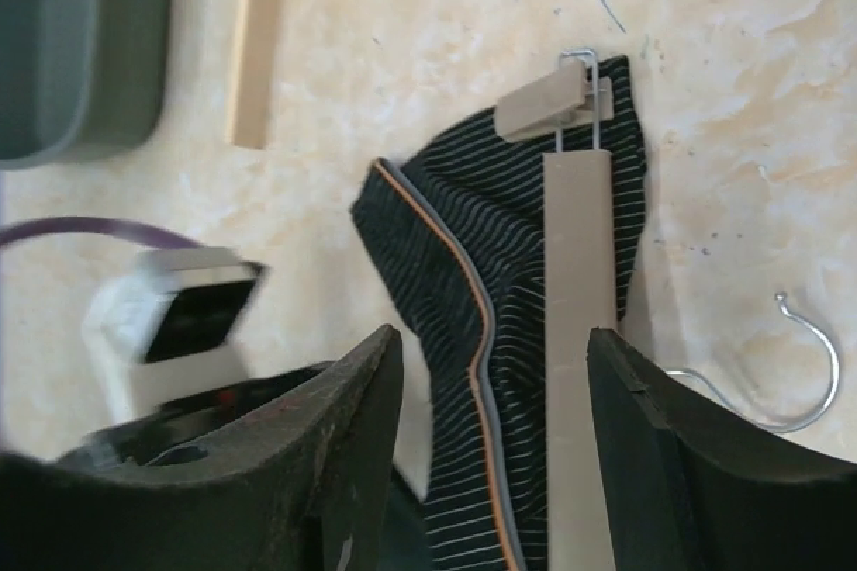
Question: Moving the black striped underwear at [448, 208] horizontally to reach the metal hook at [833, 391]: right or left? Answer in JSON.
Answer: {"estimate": "right"}

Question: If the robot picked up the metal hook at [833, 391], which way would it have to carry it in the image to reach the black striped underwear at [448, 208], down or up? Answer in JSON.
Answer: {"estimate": "up"}

